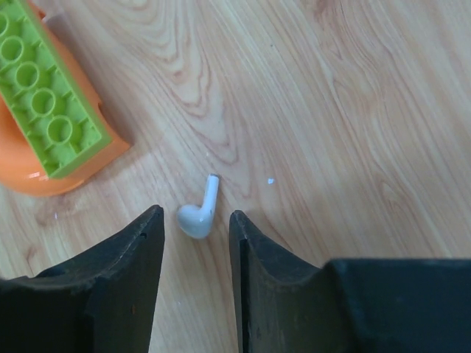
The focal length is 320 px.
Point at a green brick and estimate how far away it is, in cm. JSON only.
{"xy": [58, 121], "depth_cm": 14.6}
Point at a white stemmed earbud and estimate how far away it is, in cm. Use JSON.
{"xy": [194, 217], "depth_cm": 15.3}
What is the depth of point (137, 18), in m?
0.17
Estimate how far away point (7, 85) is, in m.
0.15
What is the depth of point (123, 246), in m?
0.10
